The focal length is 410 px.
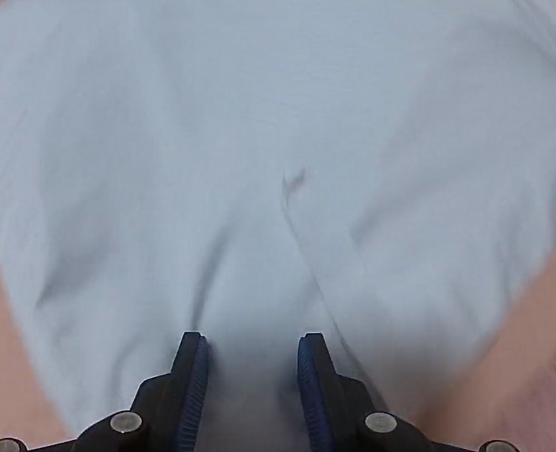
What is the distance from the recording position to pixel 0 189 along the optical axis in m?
0.15

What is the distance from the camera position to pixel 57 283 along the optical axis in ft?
0.47

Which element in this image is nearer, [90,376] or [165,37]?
[90,376]

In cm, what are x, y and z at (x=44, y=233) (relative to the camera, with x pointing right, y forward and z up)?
(-9.4, 14.5, -0.3)

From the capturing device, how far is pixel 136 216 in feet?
0.51

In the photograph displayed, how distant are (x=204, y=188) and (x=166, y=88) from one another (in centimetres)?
5.5

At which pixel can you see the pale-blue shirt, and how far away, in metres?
(257, 119), 0.172 metres

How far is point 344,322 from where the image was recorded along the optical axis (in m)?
0.15

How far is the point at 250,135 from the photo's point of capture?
0.17 metres

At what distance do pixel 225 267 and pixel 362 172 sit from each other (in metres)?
0.07

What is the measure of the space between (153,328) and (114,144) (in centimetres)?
8.1

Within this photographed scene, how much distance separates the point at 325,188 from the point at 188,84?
0.08m

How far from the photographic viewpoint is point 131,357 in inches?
5.42

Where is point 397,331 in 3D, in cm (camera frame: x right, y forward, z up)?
(4.7, 15.1, -4.1)

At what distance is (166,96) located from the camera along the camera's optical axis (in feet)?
0.57

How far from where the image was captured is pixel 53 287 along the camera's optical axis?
0.14m
